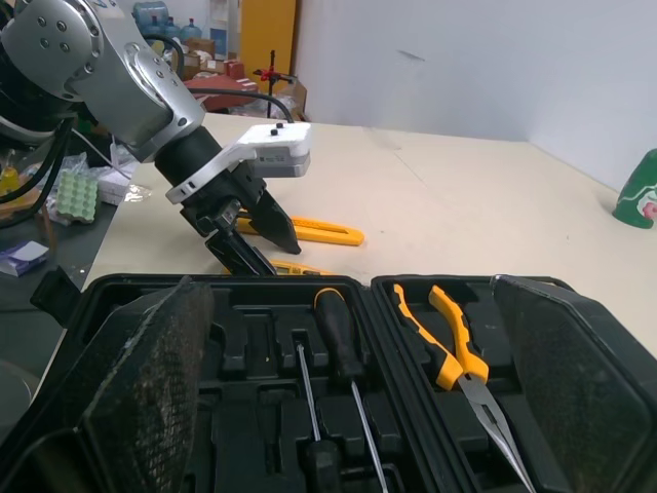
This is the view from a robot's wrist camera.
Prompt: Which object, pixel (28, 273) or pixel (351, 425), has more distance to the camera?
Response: pixel (28, 273)

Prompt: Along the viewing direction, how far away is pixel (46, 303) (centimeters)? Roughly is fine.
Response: approximately 23 centimetres

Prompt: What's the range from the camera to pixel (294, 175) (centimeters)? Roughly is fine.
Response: approximately 29 centimetres

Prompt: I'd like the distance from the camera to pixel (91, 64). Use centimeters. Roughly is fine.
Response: approximately 25 centimetres

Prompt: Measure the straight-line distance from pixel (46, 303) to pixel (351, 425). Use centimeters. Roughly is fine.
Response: approximately 19 centimetres

